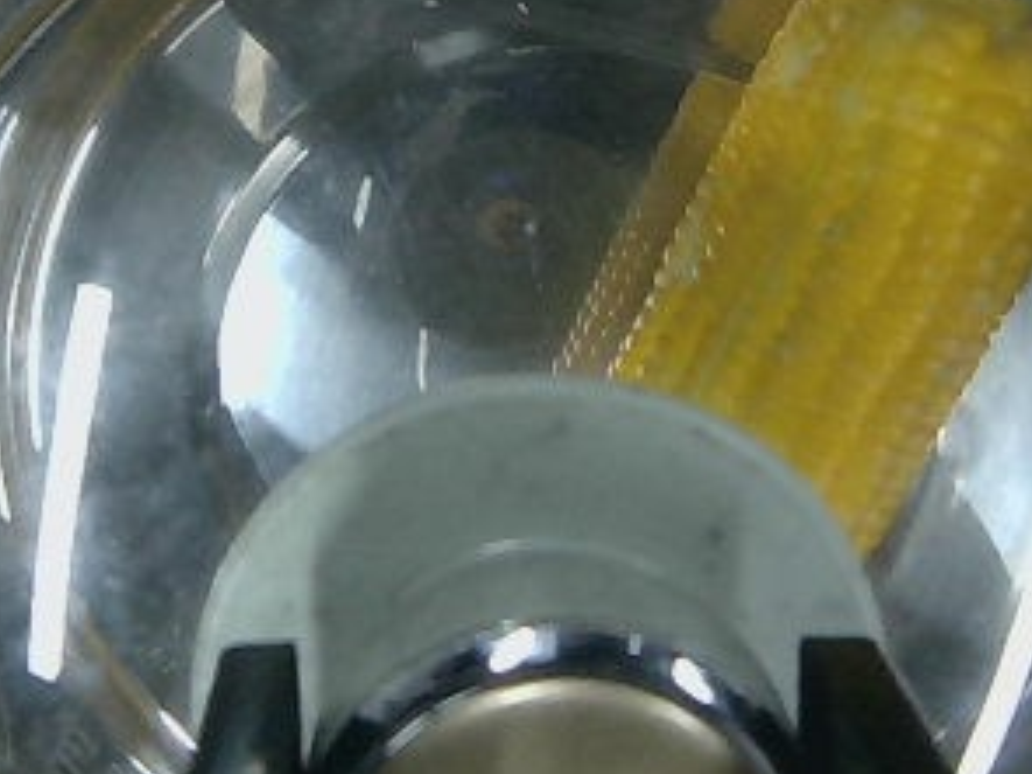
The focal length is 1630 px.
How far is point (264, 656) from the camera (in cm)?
15.3
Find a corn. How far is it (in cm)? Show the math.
Pixel: (890, 180)
Edges: (719, 146), (1005, 309)
Apparent span = √((1005 - 719)² + (309 - 146)²) = 329 px
Physical span ≈ 4.8 cm
Depth = focal length · physical span / apparent span = 1630 · 4.8 / 329 = 23.8 cm
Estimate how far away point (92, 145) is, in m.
0.263
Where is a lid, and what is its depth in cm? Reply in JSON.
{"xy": [215, 106], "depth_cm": 27.5}
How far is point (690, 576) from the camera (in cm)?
16.5
